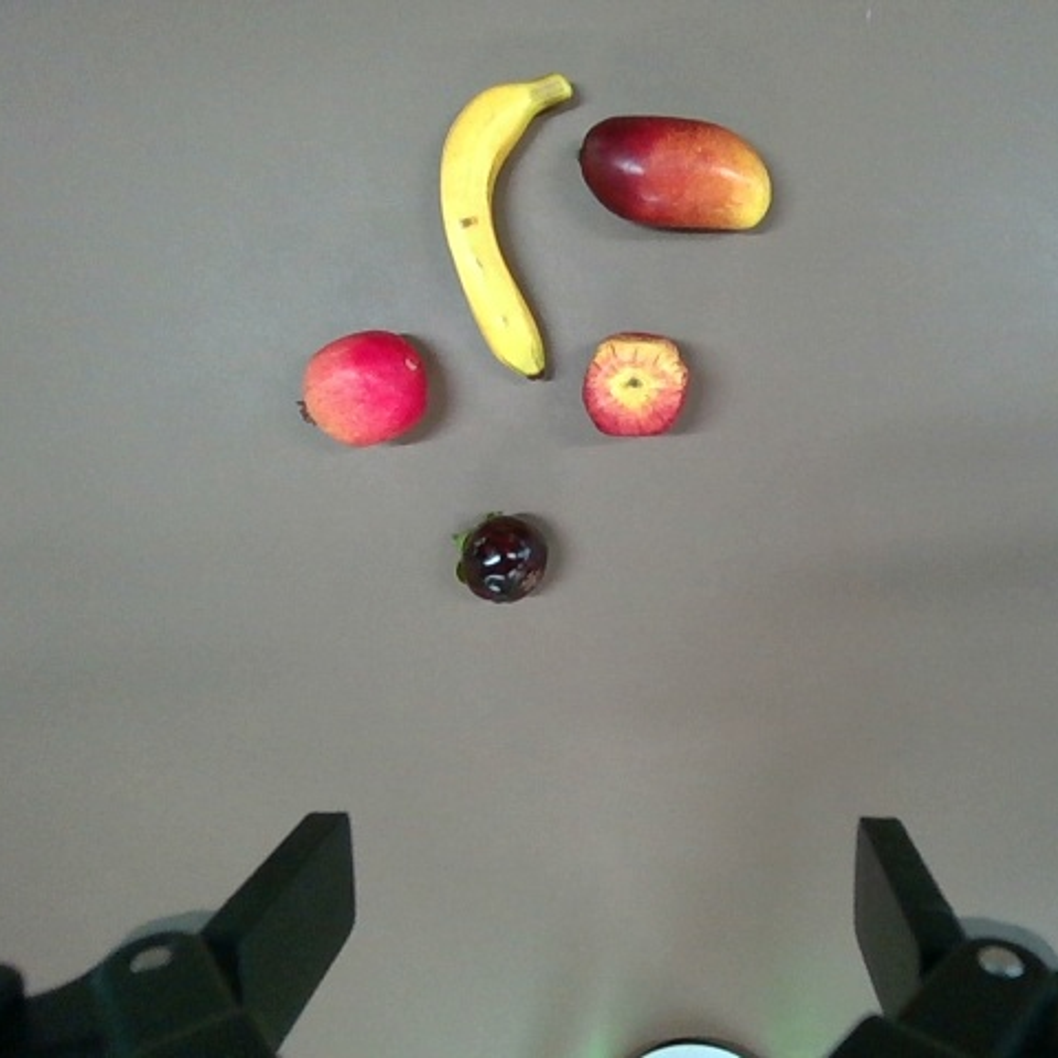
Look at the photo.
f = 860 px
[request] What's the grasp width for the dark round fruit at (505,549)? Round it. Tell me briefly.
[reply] The span of the dark round fruit at (505,549) from edge to edge is 6 cm.
